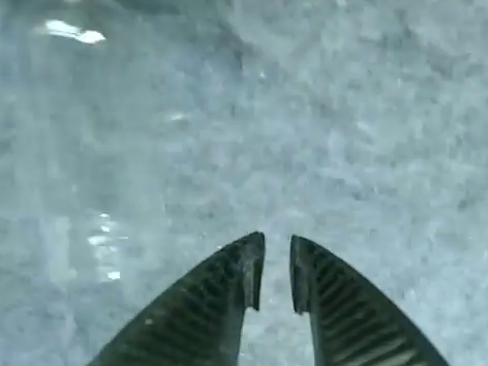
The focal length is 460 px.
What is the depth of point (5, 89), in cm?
17.7
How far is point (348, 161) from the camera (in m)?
0.184
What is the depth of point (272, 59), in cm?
17.4
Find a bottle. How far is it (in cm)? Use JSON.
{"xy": [89, 172], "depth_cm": 18.5}
